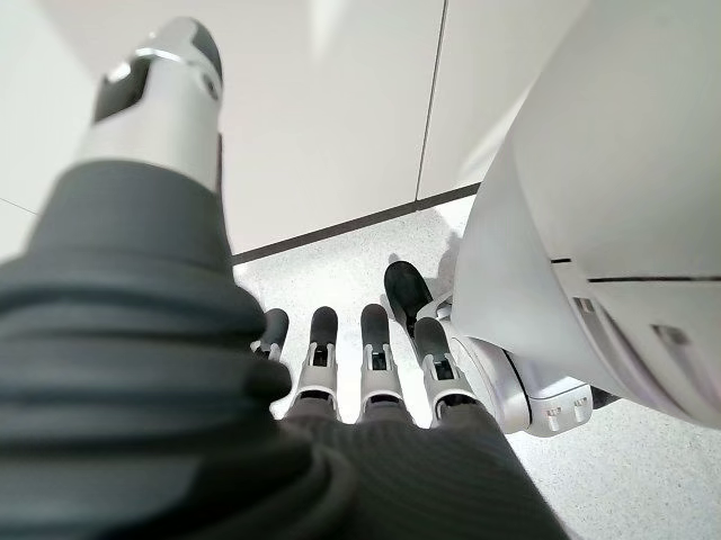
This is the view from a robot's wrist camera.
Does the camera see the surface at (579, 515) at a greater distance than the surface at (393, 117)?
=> Yes
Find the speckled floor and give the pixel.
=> (339, 270)
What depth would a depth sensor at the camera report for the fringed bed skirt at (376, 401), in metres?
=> I can't spot any fringed bed skirt.
